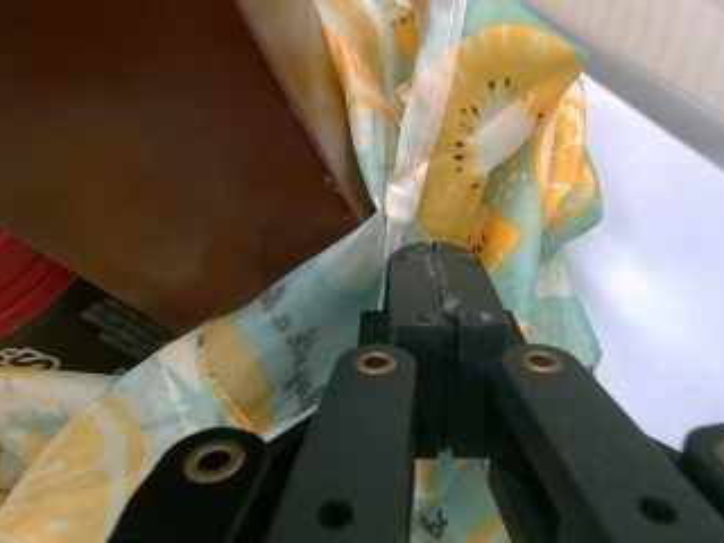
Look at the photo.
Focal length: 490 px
Of the spot at pixel (x=621, y=399) and the brown box at (x=136, y=145), the one sitting further away is the spot at pixel (x=621, y=399).
The spot at pixel (x=673, y=179) and the spot at pixel (x=340, y=188) are 0.107 meters apart.
Straight-line distance, the brown box at (x=136, y=145) to the spot at pixel (x=161, y=209): 0.013 meters.
Of the spot at pixel (x=720, y=342) and the spot at pixel (x=161, y=209), the camera is closer to the spot at pixel (x=161, y=209).
